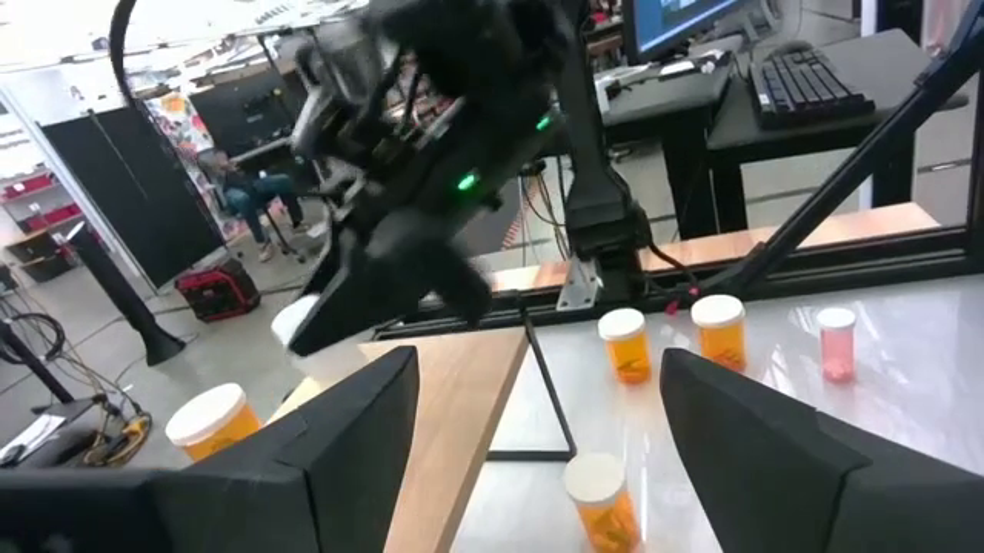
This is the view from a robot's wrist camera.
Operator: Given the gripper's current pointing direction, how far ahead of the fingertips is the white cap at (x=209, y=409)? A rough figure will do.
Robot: Approximately 6 inches.
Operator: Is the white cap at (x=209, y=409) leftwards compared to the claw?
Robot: Yes.
